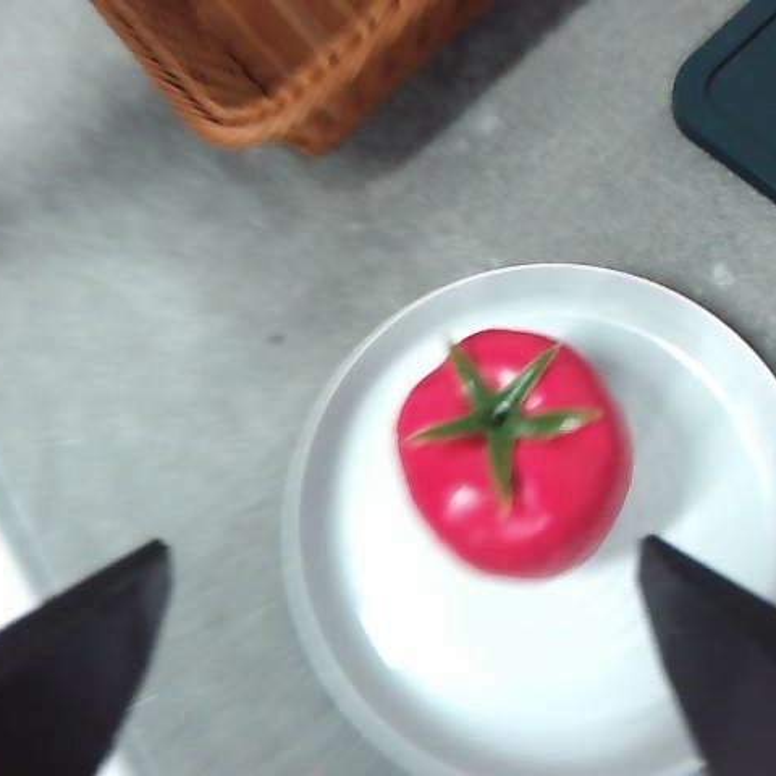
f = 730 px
Check whether the width of the tomato is under 0.03 meters.
nope

How far is the tomato from where the picture was taken? Give it in metres.
roughly 0.224 meters

What distance is the white plate from the camera at? Give it in metres.
roughly 0.263 meters

The white plate at 472,671 and the tomato at 514,451: distance? Give it in metres.
roughly 0.092 meters

